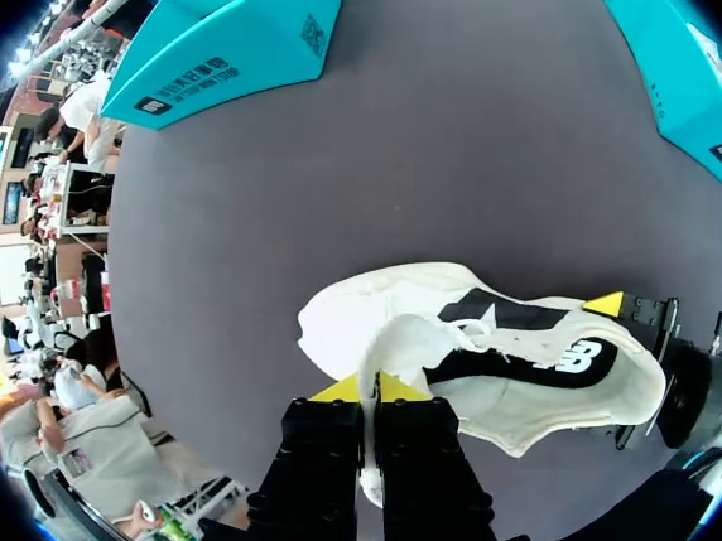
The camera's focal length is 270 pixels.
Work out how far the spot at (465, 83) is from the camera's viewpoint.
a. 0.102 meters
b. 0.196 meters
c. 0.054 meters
b.
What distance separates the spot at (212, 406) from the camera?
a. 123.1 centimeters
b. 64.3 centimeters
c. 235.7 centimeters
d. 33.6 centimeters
d.
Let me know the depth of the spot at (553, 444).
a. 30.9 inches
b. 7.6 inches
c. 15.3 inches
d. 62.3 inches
b.
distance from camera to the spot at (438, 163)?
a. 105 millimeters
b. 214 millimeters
b.
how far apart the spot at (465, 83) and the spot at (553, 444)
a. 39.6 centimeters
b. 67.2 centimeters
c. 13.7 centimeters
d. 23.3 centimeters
a.
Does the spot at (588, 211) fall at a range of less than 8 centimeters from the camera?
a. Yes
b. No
b.
